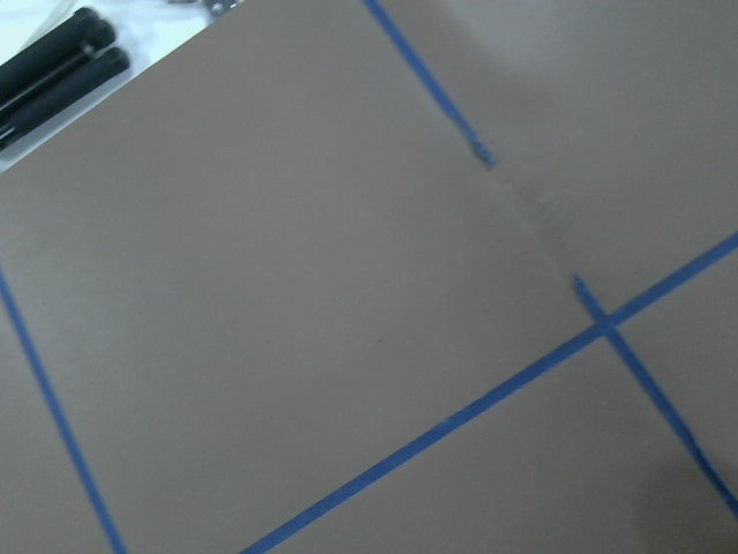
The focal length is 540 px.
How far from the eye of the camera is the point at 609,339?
1.263 feet

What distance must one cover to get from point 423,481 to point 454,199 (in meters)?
0.214

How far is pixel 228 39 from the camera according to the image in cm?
47.2

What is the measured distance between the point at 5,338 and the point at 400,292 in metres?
0.347

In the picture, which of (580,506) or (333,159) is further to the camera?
(333,159)

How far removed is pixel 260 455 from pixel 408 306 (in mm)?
162

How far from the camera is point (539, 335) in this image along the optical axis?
39.3 centimetres

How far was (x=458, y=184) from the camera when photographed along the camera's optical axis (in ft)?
1.377

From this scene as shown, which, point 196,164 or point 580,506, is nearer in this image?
point 580,506

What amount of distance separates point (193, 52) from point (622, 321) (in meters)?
0.420

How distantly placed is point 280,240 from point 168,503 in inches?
8.85

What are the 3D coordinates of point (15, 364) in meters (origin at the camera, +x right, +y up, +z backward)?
(-0.305, -0.072, -0.460)

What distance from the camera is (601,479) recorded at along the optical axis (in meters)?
0.373

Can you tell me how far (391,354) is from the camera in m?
0.409

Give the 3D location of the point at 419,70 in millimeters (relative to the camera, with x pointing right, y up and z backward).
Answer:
(41, 171, -439)

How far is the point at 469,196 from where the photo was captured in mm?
417

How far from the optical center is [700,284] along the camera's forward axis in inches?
14.98

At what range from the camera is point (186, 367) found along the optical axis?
43.4cm

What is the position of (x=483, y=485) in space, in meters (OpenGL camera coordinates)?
(0.082, -0.147, -0.384)

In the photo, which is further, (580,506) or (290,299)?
(290,299)

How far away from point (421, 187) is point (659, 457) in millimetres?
258
